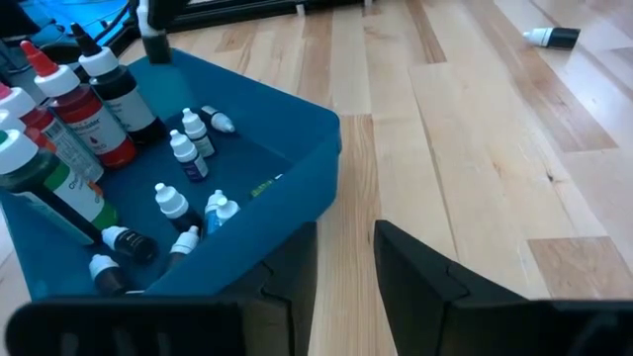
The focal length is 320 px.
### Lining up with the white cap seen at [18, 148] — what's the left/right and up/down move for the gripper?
left 19.8 centimetres; up 0.7 centimetres

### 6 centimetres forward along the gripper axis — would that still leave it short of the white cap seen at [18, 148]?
yep

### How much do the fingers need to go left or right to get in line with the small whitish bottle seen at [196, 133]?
left 12.1 centimetres

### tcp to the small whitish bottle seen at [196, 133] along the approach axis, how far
18.8 centimetres

